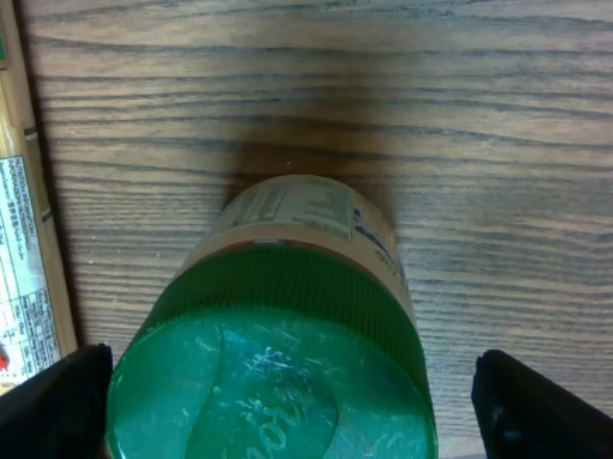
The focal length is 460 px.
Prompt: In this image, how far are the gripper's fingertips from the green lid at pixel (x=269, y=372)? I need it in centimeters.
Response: 1.5

